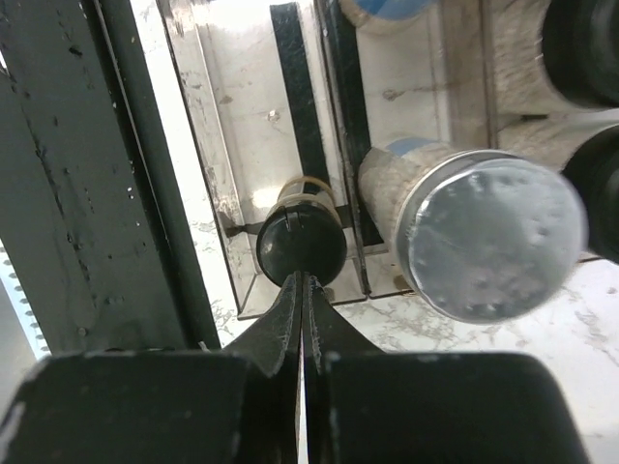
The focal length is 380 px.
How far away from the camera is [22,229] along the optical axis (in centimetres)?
27.6

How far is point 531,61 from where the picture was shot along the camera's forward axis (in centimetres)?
16.7

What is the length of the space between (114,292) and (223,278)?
0.086 m

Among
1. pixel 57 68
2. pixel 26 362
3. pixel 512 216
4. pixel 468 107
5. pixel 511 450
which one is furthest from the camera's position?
pixel 26 362

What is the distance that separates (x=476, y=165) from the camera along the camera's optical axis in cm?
11.4

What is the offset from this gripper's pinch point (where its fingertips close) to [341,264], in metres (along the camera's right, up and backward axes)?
(0.017, 0.006, -0.023)

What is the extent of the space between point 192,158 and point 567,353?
331 millimetres

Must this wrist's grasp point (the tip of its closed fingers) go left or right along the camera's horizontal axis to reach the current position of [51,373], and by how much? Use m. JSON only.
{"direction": "left", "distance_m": 0.021}

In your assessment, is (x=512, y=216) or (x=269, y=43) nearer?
(x=512, y=216)

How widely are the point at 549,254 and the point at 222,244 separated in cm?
16.1

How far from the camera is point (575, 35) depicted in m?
0.142

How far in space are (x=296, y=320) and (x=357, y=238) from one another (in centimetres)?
17.5

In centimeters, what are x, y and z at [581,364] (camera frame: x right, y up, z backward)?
(22.5, -10.9, -30.8)

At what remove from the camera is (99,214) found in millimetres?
275

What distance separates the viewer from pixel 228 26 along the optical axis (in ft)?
0.785

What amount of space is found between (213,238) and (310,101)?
12.0 cm

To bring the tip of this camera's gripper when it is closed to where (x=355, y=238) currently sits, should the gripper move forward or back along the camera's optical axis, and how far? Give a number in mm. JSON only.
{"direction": "forward", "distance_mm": 120}

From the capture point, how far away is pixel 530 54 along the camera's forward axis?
0.166 metres

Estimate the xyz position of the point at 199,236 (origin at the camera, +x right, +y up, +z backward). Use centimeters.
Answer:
(-8.0, -0.3, -28.1)

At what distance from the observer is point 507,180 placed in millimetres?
112

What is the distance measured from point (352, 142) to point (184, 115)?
0.381 feet

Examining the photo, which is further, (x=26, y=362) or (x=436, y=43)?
(x=26, y=362)

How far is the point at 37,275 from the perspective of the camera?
28.7 centimetres

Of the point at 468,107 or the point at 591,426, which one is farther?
the point at 591,426

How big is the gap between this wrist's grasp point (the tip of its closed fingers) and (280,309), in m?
0.043

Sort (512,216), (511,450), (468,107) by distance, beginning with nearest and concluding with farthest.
(511,450), (512,216), (468,107)

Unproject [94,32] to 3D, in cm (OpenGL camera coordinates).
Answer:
(-13.9, 13.0, -24.3)
